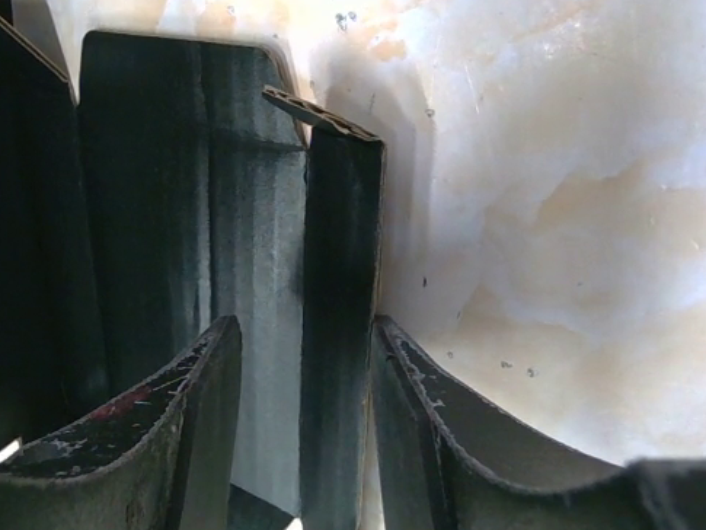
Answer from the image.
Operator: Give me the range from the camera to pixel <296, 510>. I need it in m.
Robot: 0.181 m
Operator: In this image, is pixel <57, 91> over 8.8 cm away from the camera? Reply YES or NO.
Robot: YES
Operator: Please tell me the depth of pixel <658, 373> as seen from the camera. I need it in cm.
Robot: 12.5 cm
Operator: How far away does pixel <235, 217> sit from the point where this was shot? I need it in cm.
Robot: 15.6 cm
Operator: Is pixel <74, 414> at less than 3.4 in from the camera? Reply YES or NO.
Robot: NO
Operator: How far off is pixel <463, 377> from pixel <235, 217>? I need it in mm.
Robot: 67 mm
